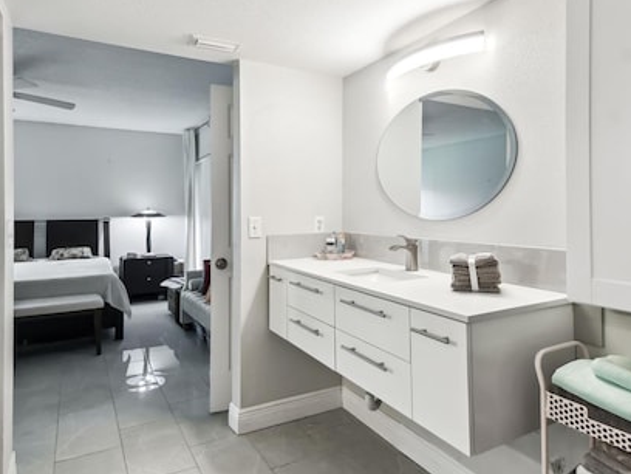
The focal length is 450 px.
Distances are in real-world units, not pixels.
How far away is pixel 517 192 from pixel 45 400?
3.26m

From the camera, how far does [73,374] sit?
370 cm

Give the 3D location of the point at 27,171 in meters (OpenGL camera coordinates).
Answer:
(-3.96, 0.92, -6.30)

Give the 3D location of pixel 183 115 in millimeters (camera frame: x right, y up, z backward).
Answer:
(-1684, 1566, -5755)

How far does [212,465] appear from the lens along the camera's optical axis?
2395mm

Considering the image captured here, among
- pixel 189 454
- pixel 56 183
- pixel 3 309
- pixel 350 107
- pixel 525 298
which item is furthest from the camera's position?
pixel 56 183

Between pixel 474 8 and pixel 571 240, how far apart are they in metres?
1.19

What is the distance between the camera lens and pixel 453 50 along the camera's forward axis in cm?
197

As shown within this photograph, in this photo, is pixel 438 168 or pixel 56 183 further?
pixel 56 183

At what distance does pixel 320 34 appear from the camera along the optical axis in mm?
2298

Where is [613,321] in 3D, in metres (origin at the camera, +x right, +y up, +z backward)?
(1.03, -0.29, -1.55)

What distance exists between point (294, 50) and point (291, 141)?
56 centimetres

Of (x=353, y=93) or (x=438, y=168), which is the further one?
(x=353, y=93)

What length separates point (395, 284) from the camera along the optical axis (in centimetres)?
200

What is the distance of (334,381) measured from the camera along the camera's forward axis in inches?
120

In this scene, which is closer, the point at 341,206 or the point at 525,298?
the point at 525,298

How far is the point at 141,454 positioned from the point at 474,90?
251 centimetres

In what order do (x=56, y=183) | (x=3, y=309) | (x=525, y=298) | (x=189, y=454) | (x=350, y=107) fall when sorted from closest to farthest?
(x=525, y=298), (x=3, y=309), (x=189, y=454), (x=350, y=107), (x=56, y=183)

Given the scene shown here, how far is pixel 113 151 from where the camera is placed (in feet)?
22.3

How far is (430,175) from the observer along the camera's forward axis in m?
2.33

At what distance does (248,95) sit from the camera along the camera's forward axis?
2.70m

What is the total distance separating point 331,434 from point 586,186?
2026 millimetres

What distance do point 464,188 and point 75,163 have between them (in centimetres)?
614
